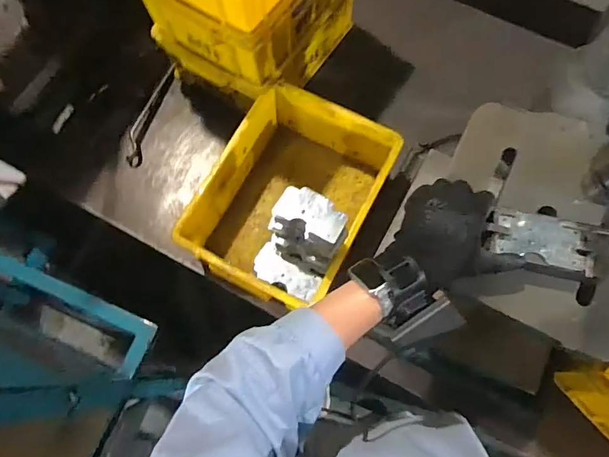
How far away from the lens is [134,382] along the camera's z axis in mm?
752

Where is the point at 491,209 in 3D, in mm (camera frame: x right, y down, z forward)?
(198, -20, 451)

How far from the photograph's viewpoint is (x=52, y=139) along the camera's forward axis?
33.65 inches

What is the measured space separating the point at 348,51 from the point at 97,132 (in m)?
0.545

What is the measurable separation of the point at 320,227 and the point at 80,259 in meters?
1.194

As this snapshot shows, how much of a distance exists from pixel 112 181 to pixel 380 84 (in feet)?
1.866

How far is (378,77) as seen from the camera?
87.9cm

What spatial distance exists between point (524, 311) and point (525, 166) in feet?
0.582

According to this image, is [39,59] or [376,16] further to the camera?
[376,16]

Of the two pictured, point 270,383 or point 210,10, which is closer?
point 270,383

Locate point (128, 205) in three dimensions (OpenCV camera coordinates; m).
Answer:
(-0.337, -0.043, 0.818)

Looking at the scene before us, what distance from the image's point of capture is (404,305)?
40.4cm

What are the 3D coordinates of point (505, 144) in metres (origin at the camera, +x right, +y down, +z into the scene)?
(0.249, -0.105, 0.530)

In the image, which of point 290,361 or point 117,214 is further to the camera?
point 117,214

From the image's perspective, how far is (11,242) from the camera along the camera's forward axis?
1.281m

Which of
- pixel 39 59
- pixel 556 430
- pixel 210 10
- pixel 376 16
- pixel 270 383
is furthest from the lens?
pixel 376 16

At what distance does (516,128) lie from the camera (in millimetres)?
535

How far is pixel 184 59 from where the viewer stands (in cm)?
79.6

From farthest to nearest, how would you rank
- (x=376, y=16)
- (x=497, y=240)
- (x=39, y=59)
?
(x=376, y=16), (x=39, y=59), (x=497, y=240)

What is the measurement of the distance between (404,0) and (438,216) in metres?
0.764

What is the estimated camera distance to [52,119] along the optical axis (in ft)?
2.792

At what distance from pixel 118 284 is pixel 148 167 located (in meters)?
0.889

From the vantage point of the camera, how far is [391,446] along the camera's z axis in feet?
1.486
